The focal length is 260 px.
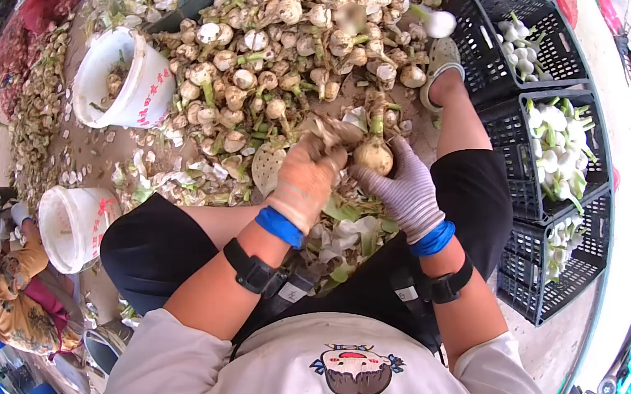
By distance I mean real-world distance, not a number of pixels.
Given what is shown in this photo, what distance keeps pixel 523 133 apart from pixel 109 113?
0.90 m

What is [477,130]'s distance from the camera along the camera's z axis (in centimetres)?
43.4

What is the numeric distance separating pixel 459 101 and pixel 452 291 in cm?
43.7

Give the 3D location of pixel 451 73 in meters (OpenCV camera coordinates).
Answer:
(0.345, -0.315, 0.528)

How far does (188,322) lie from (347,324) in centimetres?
20.1

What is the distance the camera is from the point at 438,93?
1.796 ft

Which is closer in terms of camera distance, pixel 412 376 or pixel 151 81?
pixel 412 376

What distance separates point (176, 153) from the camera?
621mm

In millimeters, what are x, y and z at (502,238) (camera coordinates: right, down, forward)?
(290, 65, 315)

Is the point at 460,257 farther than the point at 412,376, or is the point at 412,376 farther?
the point at 460,257

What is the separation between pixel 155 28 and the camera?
19.43 inches

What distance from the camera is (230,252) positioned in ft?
0.85

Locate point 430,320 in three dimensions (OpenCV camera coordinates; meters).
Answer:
(0.159, 0.173, 0.301)

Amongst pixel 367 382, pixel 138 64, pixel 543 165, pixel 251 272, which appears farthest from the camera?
pixel 543 165

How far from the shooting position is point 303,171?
0.26 meters

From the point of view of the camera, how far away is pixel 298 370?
0.17 metres

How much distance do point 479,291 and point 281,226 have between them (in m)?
0.24

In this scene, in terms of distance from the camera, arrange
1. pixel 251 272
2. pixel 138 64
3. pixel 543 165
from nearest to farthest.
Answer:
pixel 251 272
pixel 138 64
pixel 543 165

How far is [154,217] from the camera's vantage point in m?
0.34

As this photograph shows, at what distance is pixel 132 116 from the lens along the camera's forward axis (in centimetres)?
47.5

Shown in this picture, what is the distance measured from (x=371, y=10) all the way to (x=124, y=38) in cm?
62.5

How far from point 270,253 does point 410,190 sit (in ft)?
0.54
